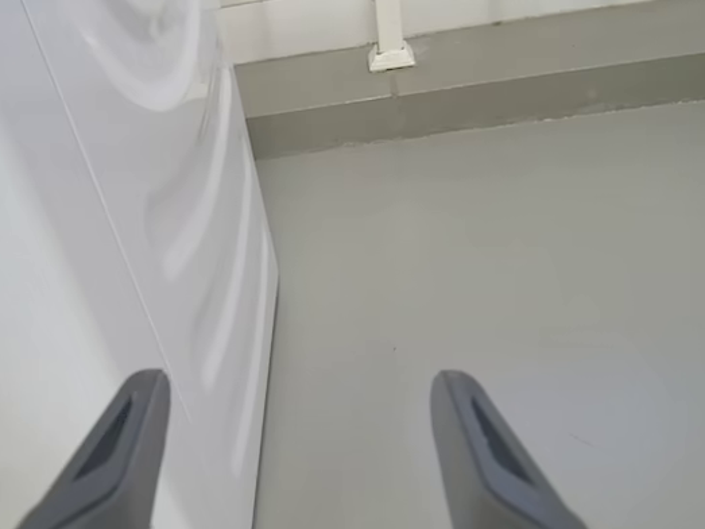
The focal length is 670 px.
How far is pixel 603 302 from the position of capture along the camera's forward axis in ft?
2.102

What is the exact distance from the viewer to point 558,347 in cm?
60.2

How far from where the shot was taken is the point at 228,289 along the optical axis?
0.483 m

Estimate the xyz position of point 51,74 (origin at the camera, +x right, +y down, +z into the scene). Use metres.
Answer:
(-0.116, -0.073, 0.244)

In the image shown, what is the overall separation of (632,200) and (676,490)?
37.3cm

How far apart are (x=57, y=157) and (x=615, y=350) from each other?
497 millimetres

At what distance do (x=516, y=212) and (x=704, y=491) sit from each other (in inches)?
14.76

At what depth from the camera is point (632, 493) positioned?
0.483 m

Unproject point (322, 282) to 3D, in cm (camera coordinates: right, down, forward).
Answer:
(-3.3, 1.9, 71.6)

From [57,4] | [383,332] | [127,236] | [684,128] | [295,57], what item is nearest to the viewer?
[57,4]

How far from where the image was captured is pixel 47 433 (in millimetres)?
297

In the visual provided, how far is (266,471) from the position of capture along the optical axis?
0.526 m

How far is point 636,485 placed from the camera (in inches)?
19.21

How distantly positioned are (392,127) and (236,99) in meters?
0.381

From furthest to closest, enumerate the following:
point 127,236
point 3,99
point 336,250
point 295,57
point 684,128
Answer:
point 295,57
point 684,128
point 336,250
point 127,236
point 3,99

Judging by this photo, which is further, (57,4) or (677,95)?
(677,95)

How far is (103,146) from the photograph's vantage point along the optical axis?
0.932 ft

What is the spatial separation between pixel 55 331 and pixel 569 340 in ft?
1.544

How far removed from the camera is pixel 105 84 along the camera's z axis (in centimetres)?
29.3

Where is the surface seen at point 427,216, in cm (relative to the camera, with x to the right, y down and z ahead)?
(8.6, -5.7, 79.3)

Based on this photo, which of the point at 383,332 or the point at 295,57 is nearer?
the point at 383,332

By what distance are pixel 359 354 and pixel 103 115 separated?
386 mm

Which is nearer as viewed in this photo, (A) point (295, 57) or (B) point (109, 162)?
(B) point (109, 162)
